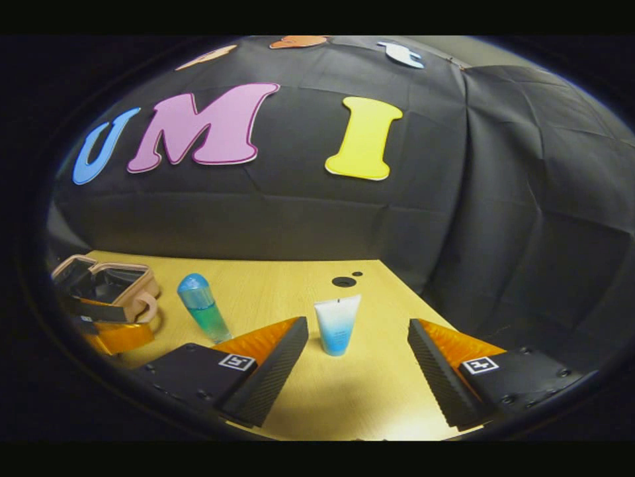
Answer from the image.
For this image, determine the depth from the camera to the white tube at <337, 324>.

21.5cm.

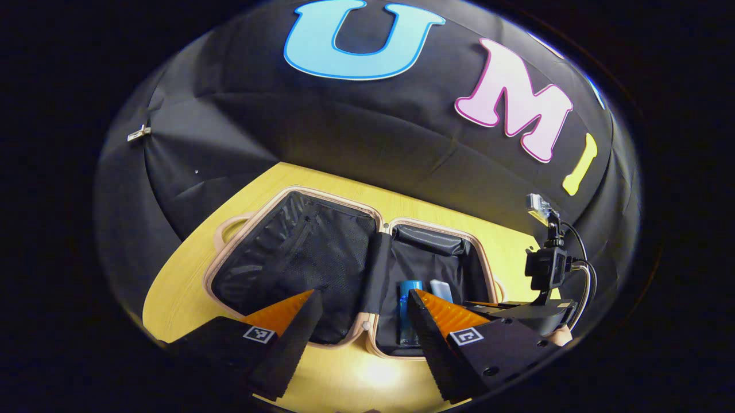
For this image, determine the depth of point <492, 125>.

29.4cm.

